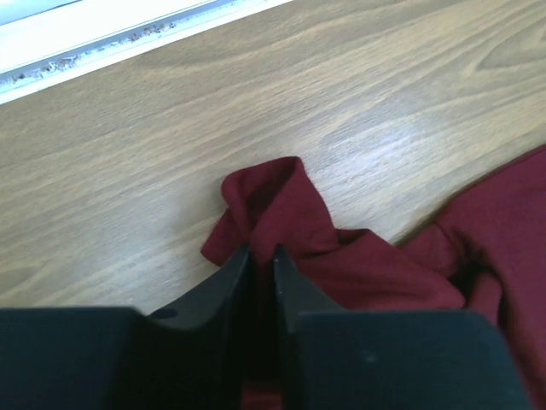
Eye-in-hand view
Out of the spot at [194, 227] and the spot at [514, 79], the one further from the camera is the spot at [514, 79].
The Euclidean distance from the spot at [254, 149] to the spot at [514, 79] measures 15.3 cm.
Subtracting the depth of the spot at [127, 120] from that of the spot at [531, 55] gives 3.4 cm.
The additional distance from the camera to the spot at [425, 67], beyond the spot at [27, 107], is 3.1 cm.
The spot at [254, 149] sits 16.3 cm from the camera.
